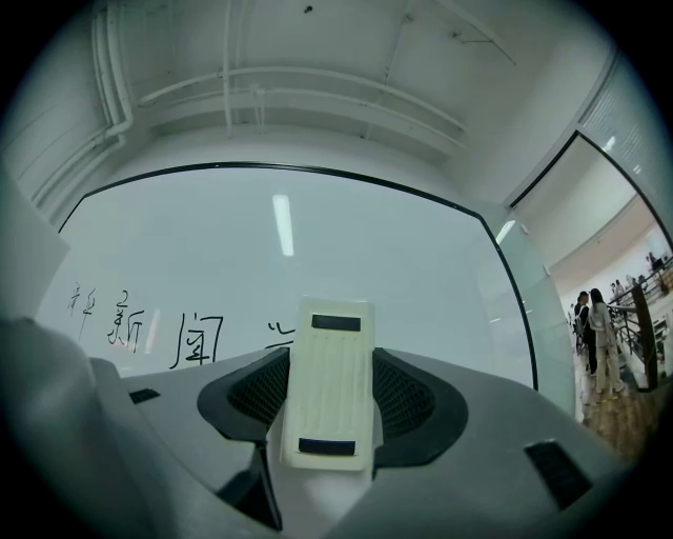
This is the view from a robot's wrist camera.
Give the depth of the pale cream eraser at (328, 384) relative to the camera. Answer in metres. About 0.09 m.
quick q: pixel (358, 387) under 0.2 m from the cam? yes
Depth reading at pixel (248, 143)? Answer in metres. The camera is 1.00 m from pixel (248, 143).
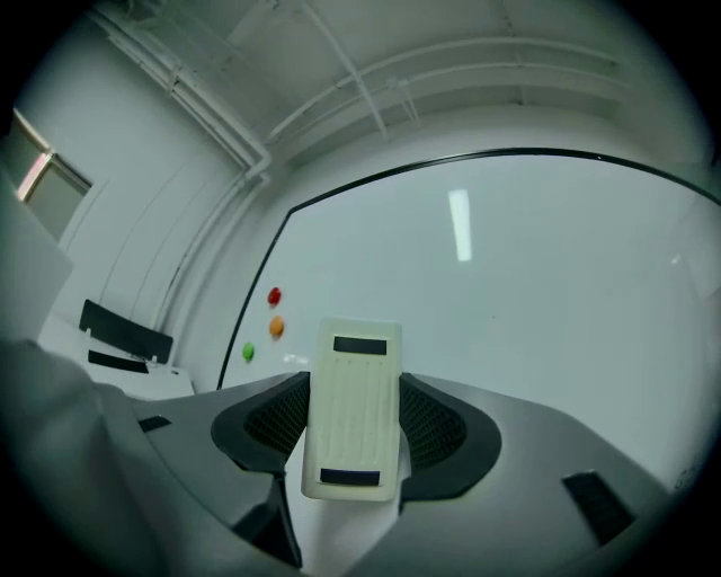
Give the depth of the cream-white eraser at (355, 409) relative to the camera. Answer in metres. About 0.08 m.
quick q: pixel (482, 316) under 0.05 m from the cam? no
Depth reading at pixel (446, 271)? Answer in metres. The camera is 0.15 m from pixel (446, 271).
